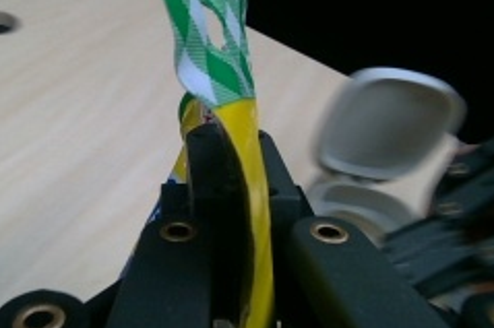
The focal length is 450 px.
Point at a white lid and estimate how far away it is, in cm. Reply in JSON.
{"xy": [397, 108], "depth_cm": 26.8}
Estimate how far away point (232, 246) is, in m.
0.079
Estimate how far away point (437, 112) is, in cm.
26.7
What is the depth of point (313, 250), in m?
0.069
